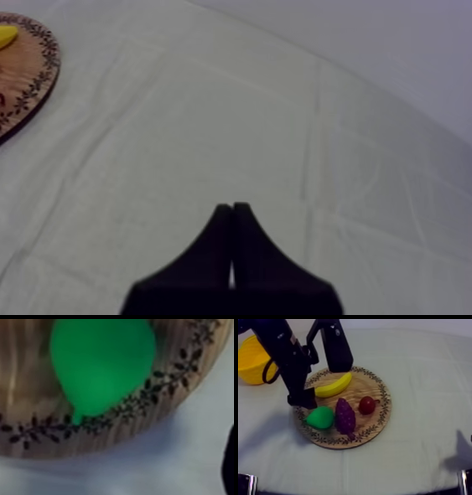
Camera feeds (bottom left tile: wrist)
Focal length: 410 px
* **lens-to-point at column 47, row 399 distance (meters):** 0.321
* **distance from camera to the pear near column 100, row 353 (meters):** 0.254
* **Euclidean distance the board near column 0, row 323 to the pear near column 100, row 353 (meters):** 0.098
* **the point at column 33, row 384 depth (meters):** 0.318
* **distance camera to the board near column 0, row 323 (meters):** 0.303
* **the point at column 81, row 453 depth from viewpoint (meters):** 0.329
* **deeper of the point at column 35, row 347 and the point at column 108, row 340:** point at column 35, row 347
